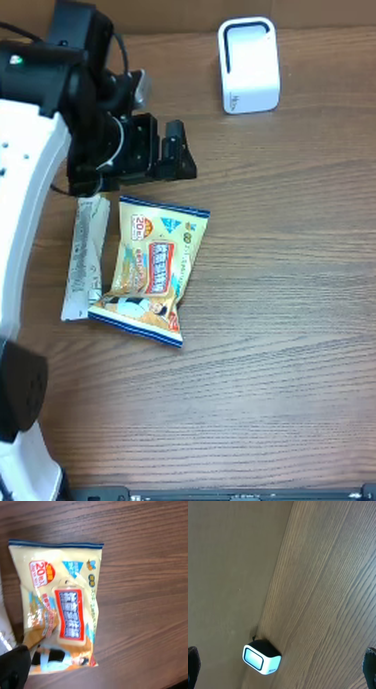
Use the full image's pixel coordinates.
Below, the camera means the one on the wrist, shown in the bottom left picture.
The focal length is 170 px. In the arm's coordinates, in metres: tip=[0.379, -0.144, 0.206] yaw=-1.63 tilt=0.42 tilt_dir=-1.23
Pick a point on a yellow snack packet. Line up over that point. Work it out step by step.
Yellow snack packet: pixel (59, 605)
Spot straight below the gripper: (70, 585)
Offset right in the picture ≈ -0.017 m
Offset up in the picture ≈ -0.033 m
Picture right, in the arm's axes = (cos(yaw), sin(yaw)) = (cos(-1.63), sin(-1.63)) = (-0.059, -0.998)
Picture up, in the arm's axes = (-sin(yaw), cos(yaw)) = (0.998, -0.059)
Move = offset right × picture right + offset up × picture up = -0.017 × (-0.059, -0.998) + (-0.033) × (0.998, -0.059) = (-0.032, 0.019) m
Target = tip + move = (0.379, -0.144) + (-0.032, 0.019) = (0.347, -0.125) m
Length of the move = √((-0.032)² + 0.019²) = 0.037 m
Lined up to begin with (within 0.02 m)? 0.037 ≥ 0.02, so no
